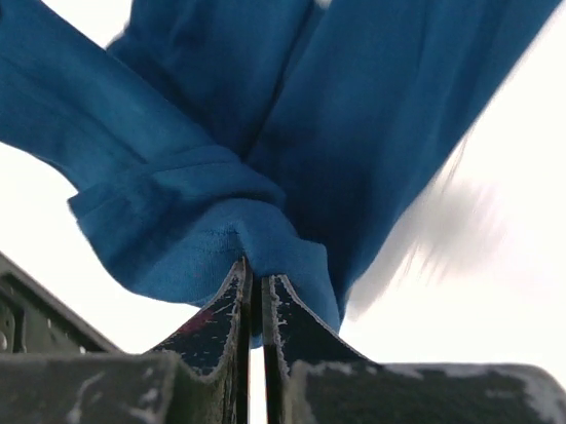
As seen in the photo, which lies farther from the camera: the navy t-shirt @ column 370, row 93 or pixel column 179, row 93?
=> pixel column 179, row 93
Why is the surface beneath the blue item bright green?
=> The surface isn't green; it looks white.
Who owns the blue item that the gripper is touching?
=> Can't tell from the photo.
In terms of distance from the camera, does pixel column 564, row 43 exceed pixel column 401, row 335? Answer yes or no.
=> no
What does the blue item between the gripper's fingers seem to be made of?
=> Soft woven or knit fabric.
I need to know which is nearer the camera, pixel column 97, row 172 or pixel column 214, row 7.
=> pixel column 97, row 172
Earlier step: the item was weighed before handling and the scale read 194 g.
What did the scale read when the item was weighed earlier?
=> 194 g
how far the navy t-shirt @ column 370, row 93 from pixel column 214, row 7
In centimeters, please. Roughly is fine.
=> about 10cm
